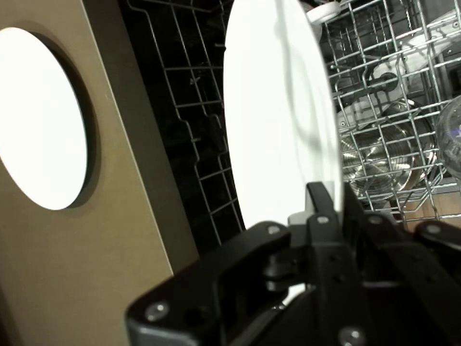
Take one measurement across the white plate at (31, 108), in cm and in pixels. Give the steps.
Physical span ≈ 19.5 cm
Edge pixels: (3, 29), (65, 207)
Span in the image = √((65 - 3)² + (207 - 29)²) = 188 px
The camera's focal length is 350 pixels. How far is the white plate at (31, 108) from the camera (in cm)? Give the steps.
Distance = focal length × physical span / span in the image = 350 × 19.5 / 188 = 36.3 cm
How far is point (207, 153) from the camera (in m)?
0.557
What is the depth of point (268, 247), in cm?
11.4
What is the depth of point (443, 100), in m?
0.488
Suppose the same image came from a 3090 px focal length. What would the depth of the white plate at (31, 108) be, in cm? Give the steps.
Distance = focal length × physical span / span in the image = 3090 × 19.5 / 188 = 320.5 cm
